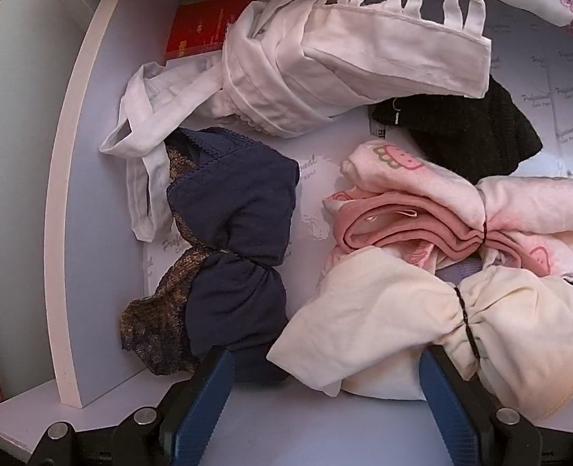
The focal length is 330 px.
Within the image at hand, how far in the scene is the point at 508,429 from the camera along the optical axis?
5.8cm

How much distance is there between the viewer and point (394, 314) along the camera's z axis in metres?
0.111

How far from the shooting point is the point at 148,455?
0.061 m

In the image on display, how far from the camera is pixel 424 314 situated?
10.9 cm

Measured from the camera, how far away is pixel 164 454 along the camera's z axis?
0.064m

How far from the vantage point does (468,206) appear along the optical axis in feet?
0.433

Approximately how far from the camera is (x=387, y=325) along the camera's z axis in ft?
0.364
